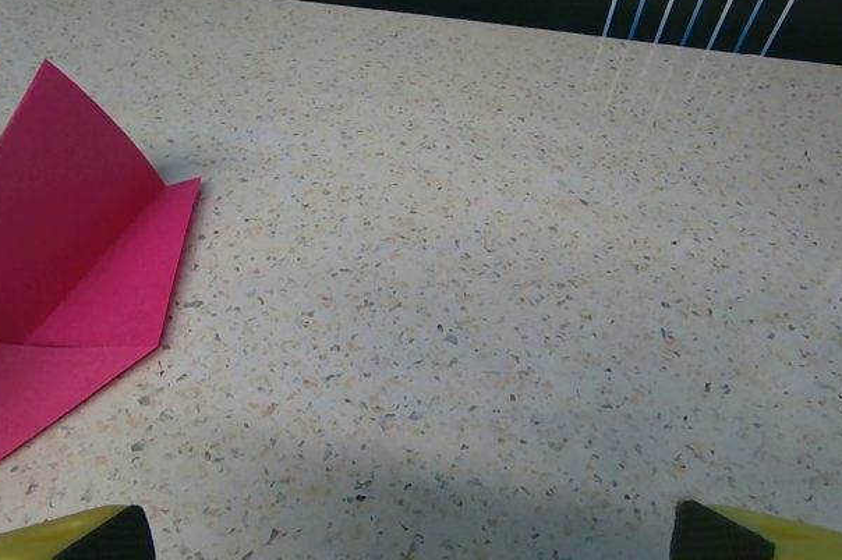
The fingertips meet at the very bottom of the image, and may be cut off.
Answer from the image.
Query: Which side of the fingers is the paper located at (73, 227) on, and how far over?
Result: 133 mm to the left to line up with the paper.
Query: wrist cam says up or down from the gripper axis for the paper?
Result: The answer is up.
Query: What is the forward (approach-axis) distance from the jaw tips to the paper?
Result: Something like 140 mm.
